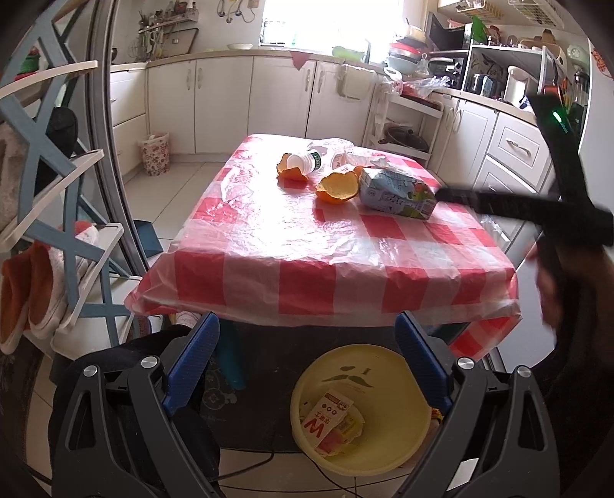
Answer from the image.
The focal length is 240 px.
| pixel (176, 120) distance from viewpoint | 121 centimeters |
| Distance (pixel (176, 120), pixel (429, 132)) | 161 centimeters |
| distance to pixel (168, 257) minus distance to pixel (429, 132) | -96 centimeters |
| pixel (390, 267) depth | 24 centimeters |
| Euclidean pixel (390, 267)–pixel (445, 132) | 123 centimeters |
